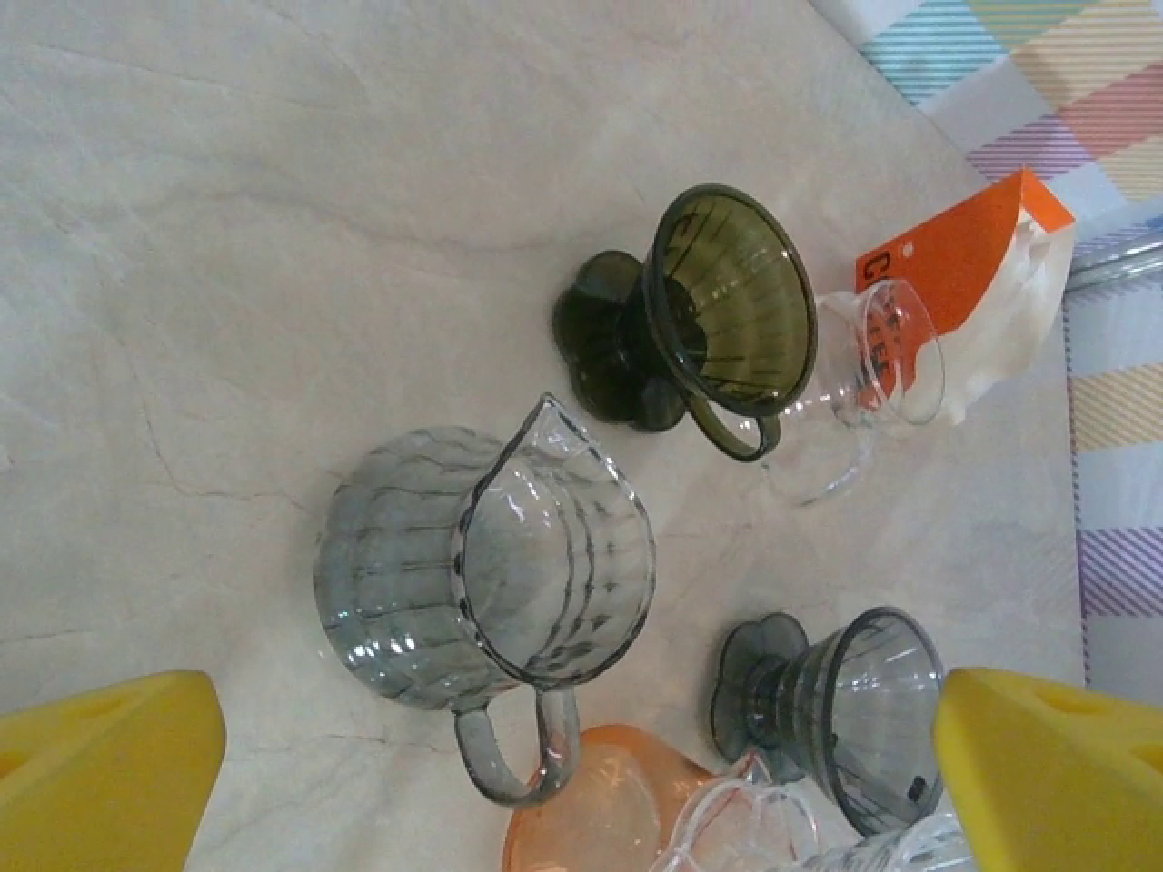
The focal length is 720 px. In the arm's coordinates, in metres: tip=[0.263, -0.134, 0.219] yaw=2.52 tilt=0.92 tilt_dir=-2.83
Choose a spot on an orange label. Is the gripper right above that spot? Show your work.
Orange label: at (982, 300)
Going straight down, the gripper lands at: (220, 650)
Error right in the picture: about 0.378 m
Error up in the picture: about 0.191 m
Picture right, in the arm's axes = (cos(yaw), sin(yaw)) = (cos(2.52), sin(2.52)) = (-0.813, 0.582)
Picture up, in the arm's axes = (-sin(yaw), cos(yaw)) = (-0.582, -0.813)
Move = error right * picture right + error up * picture up = 0.378 * (-0.813, 0.582) + 0.191 * (-0.582, -0.813) = (-0.418, 0.065) m
Goal = tip + move = (0.263, -0.134) + (-0.418, 0.065) = (-0.155, -0.069) m
Distance to move = sqrt((-0.418)^2 + 0.065^2) = 0.423 m
Lined up (within 0.02 m)? 0.423 >= 0.02, so no
